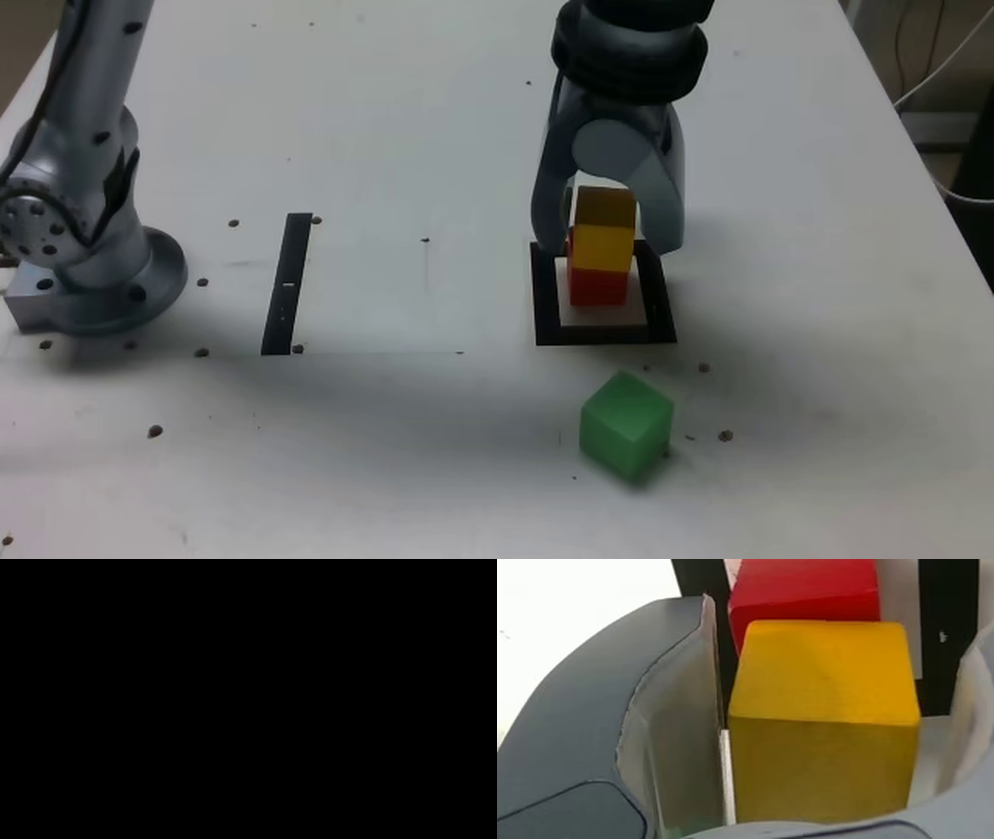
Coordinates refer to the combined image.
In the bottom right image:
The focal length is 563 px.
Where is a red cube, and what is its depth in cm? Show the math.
Position in the image: (805, 584)
Edge pixels: (730, 603), (878, 573)
Apparent size = √((878 - 730)² + (603 - 573)²) = 151 px
Real size ≈ 4.1 cm
Distance from the camera = focal length · real size / apparent size = 563 · 4.1 / 151 = 15.3 cm
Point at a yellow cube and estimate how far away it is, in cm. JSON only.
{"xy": [825, 717], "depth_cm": 11.6}
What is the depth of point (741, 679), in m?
0.130
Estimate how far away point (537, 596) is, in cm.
21.0
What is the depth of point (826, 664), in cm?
13.0
